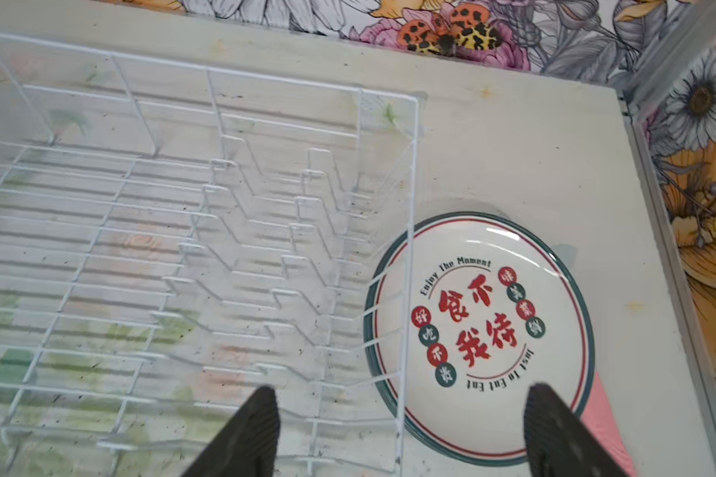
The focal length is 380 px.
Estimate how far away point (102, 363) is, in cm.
32.7
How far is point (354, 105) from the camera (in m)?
0.50
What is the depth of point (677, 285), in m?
0.48
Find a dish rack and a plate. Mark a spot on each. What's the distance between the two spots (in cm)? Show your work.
Dish rack: pixel (132, 221), depth ≈ 39.0 cm
Plate: pixel (498, 324), depth ≈ 35.3 cm
Difference across the image ≈ 37.2 cm
Depth difference = 39.0 - 35.3 = 3.7 cm
Total distance = √(difference across the image² + depth difference²) = √(37.2² + 3.7²) = 37.4 cm
